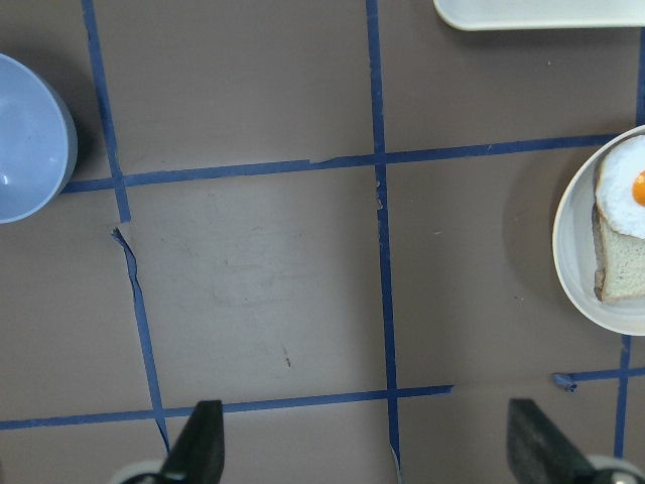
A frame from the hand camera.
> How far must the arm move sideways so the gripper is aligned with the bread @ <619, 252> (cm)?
25.9 to the right
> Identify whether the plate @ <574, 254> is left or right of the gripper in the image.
right
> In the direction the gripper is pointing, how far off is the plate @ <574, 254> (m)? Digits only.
0.280
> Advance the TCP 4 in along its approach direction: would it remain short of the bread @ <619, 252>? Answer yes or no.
yes
